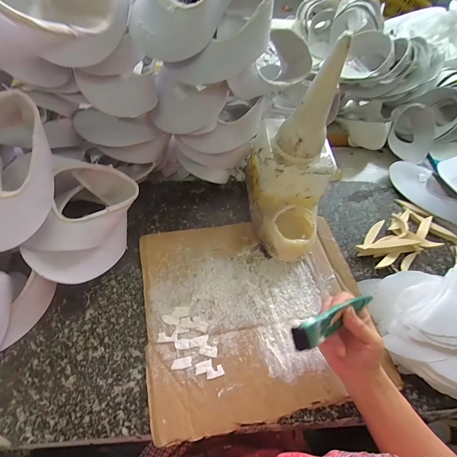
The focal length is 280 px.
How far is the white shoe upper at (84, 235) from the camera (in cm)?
40.1
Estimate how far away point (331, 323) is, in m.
0.303
